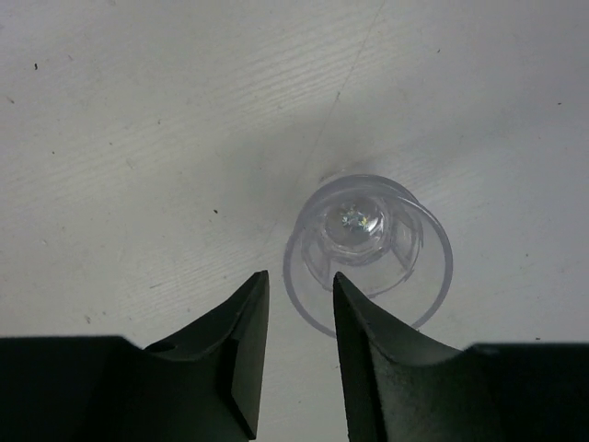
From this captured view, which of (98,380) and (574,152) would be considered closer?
(98,380)

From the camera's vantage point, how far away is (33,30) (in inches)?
8.31

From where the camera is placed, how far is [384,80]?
0.214 metres

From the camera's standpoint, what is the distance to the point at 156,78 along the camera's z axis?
0.712 feet

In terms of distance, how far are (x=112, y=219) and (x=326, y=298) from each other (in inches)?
6.20

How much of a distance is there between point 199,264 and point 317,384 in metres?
0.132

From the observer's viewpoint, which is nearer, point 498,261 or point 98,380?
point 98,380

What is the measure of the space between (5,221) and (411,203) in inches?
10.96

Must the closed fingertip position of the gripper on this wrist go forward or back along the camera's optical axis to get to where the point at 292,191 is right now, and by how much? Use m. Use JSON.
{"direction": "forward", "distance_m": 0.087}

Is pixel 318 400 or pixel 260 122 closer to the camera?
pixel 260 122

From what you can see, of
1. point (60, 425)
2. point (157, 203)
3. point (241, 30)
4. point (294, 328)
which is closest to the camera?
point (60, 425)

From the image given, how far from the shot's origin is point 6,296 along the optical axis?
0.874ft

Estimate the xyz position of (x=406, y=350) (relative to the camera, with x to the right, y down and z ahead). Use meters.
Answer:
(0.021, 0.025, 0.074)

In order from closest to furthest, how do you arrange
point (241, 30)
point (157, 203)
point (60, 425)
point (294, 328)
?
1. point (60, 425)
2. point (241, 30)
3. point (157, 203)
4. point (294, 328)

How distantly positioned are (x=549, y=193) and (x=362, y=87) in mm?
140

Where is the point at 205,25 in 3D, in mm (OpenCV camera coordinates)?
(-56, -117, 208)

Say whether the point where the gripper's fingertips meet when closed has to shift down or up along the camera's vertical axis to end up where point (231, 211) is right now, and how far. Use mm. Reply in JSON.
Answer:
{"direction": "up", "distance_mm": 28}

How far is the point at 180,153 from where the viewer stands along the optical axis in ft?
0.756

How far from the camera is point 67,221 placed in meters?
0.247

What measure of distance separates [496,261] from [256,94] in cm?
19.4

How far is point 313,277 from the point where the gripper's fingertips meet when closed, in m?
0.107

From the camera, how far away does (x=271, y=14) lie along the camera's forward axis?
0.205 m

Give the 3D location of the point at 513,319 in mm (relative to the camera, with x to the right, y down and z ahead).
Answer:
(154, 68, 261)

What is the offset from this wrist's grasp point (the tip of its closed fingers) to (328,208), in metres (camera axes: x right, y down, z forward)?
(0.019, -0.030, 0.089)

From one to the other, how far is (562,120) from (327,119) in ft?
0.471

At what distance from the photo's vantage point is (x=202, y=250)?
0.823ft

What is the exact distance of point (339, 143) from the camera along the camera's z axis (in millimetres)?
226
